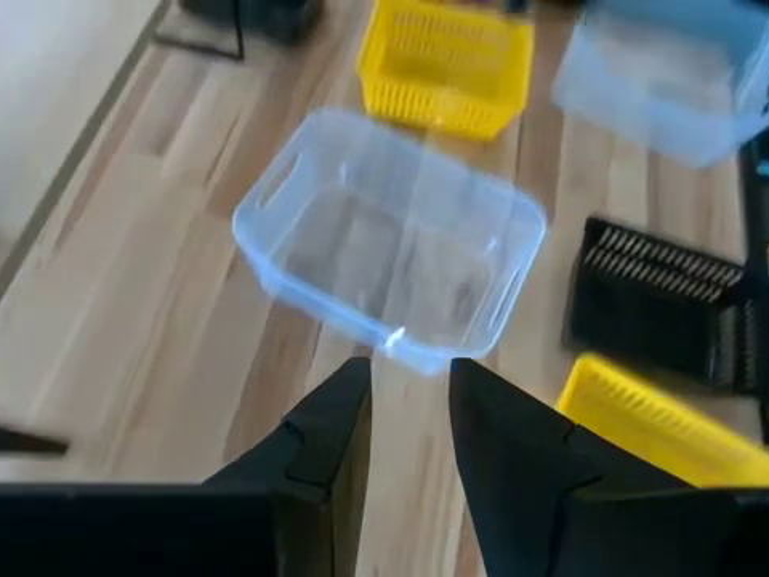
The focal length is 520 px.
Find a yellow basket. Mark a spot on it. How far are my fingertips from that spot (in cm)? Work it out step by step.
Where the fingertips would meet: at (420, 384), depth ≈ 11.0 cm
Yellow basket: at (444, 61), depth ≈ 54.0 cm
Forward = object depth - fingertip depth = 54.0 - 11.0 = 43.0 cm
Right of the fingertips ≈ 6.5 cm
Down from the fingertips ≈ -26.1 cm
Distance = sqrt(forward^2 + right^2 + down^2) = sqrt(43.0^2 + 6.5^2 + (-26.1)^2) = 50.7 cm
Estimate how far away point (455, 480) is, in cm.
38.0
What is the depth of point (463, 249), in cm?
45.6
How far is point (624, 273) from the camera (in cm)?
45.1
